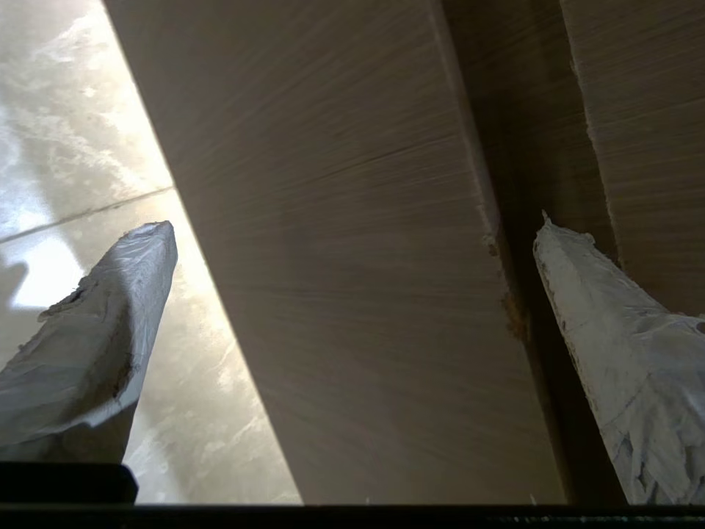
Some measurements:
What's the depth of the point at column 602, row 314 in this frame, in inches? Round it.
4 inches
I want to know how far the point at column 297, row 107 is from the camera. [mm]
180 millimeters
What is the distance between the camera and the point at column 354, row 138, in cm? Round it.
17 centimeters
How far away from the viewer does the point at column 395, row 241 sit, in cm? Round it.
17 centimeters
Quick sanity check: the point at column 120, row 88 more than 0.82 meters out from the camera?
no
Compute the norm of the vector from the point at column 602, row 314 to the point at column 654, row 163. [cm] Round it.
4 centimeters
